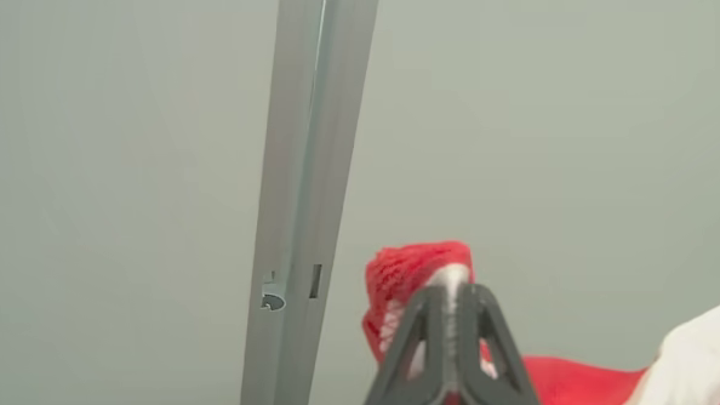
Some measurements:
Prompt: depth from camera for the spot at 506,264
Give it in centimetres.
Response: Roughly 59.6 cm from the viewpoint.

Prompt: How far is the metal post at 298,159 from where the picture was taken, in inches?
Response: It's about 18.6 in away.

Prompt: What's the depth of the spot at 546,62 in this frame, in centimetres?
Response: Depth: 52.8 cm.

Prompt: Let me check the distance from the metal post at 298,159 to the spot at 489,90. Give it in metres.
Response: The distance is about 0.178 m.

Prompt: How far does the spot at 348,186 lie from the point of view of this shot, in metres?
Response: 0.502 m, roughly.

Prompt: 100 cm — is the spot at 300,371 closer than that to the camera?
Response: Yes

